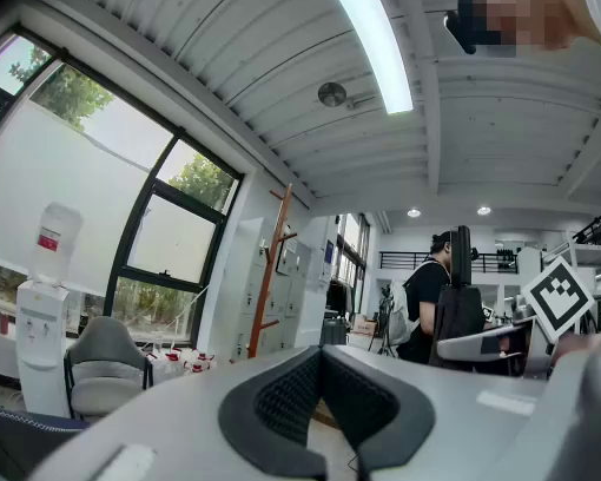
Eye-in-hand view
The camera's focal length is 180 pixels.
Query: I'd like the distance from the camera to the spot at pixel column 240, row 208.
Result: Approximately 2030 millimeters.
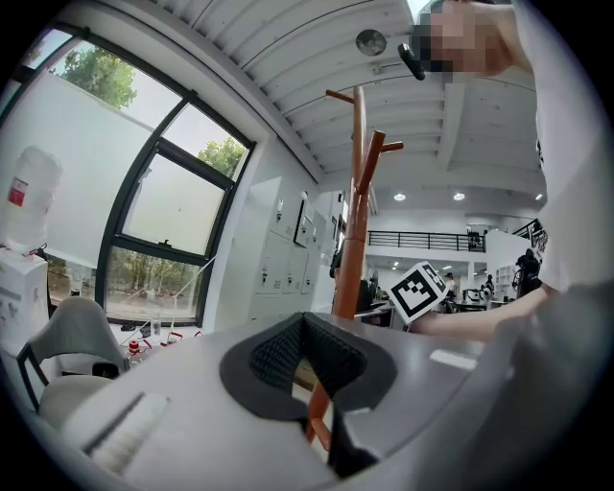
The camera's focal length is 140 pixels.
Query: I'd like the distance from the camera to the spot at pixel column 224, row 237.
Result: Approximately 1288 millimeters.
